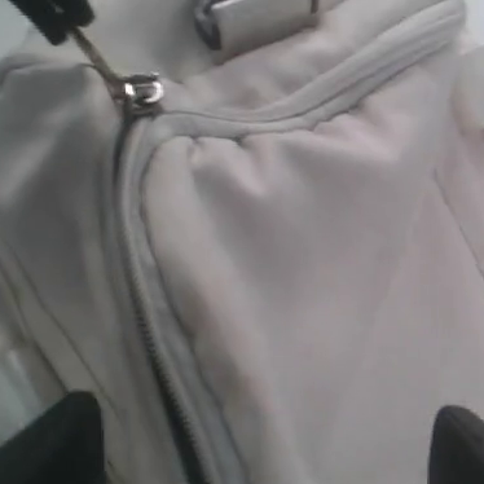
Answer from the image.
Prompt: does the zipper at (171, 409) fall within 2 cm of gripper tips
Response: No.

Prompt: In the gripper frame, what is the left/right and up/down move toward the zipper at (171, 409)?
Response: Left: 2.6 cm; down: 2.0 cm.

